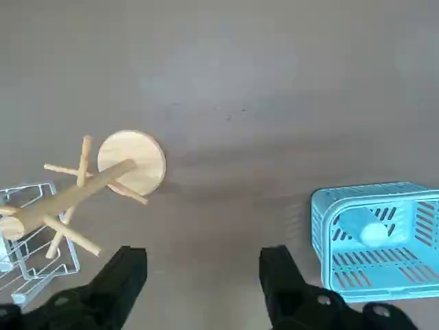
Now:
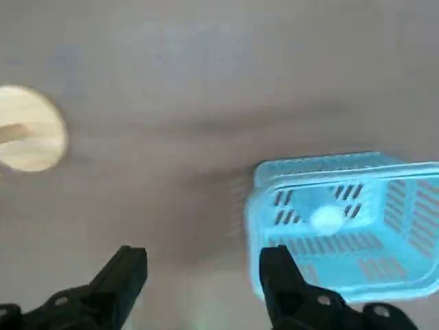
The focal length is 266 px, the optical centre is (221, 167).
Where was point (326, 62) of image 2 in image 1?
[366, 115]
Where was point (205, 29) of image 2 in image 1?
[279, 92]
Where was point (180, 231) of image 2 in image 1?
[248, 246]
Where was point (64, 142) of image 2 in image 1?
[163, 173]
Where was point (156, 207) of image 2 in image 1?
[231, 226]
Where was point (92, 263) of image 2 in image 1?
[172, 275]
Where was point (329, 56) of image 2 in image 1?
[369, 111]
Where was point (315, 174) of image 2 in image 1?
[372, 197]
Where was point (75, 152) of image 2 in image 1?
[170, 181]
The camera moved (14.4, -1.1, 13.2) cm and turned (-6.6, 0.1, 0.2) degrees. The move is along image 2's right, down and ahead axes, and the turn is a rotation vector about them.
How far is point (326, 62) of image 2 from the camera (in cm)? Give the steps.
Same point in image 1: (366, 115)
Lens distortion: small
Corrected for the turn = (366, 115) rotated by (6.6, -0.1, -0.2) degrees = (370, 82)
Parallax in x = 370 − 326 = 44 px
Pixels from centre = 370 − 221 = 149 px
Depth = (focal length × move right − pixels from centre × move ahead) / parallax = (266 × 14.4 − 149 × 13.2) / 44 = (3830.4 − 1966.8) / 44 = 1863.6 / 44 = 42.4 cm
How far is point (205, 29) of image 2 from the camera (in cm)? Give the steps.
Same point in image 1: (279, 92)
Lens distortion: small
Corrected for the turn = (279, 92) rotated by (6.6, -0.1, -0.2) degrees = (281, 57)
Parallax in x = 281 − 205 = 76 px
Pixels from centre = 281 − 221 = 60 px
Depth = (focal length × move right − pixels from centre × move ahead) / parallax = (266 × 14.4 − 60 × 13.2) / 76 = (3830.4 − 792) / 76 = 3038.4 / 76 = 40.0 cm
